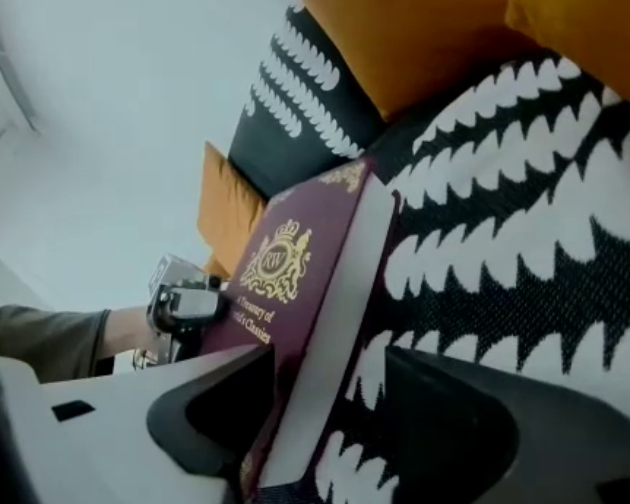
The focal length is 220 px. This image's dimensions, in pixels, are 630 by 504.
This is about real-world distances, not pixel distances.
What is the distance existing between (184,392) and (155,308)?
9.22 inches

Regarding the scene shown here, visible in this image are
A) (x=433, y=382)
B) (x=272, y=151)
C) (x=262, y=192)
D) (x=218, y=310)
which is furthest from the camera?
(x=262, y=192)

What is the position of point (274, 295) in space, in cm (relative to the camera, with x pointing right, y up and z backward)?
(-2.6, -2.8, -13.8)

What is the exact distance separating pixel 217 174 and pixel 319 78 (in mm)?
458

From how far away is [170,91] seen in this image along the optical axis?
1.851 ft

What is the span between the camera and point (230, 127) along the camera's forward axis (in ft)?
2.035

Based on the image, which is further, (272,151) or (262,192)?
(262,192)

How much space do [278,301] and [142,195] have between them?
55.38 inches

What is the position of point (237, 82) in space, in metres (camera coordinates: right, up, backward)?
(-0.217, 0.457, -0.492)

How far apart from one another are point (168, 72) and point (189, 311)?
30.03 inches

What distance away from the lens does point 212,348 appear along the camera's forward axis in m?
0.185

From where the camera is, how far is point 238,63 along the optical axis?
44.9 centimetres

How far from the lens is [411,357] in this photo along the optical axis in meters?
0.071

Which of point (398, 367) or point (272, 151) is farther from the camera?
point (272, 151)

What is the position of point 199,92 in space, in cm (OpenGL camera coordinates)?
(-36.1, 48.1, -54.3)

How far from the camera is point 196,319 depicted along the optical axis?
0.203m

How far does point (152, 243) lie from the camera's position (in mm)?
1250

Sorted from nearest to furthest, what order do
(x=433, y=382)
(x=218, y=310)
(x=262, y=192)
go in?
(x=433, y=382)
(x=218, y=310)
(x=262, y=192)

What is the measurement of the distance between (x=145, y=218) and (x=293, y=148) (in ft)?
4.140

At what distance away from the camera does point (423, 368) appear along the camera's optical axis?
0.063 m

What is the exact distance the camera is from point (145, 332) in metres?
0.258

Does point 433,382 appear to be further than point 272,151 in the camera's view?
No

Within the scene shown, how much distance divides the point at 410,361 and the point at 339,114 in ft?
1.182
